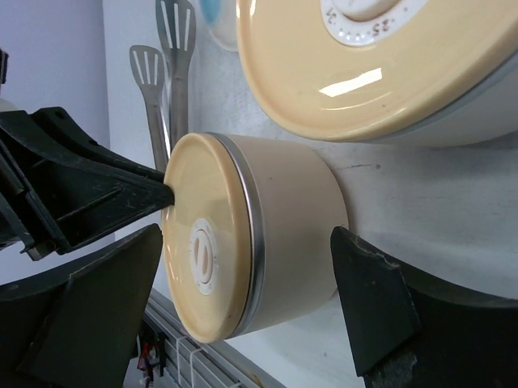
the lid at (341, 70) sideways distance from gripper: 3 cm right
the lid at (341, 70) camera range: 9 cm
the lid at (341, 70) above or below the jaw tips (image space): above
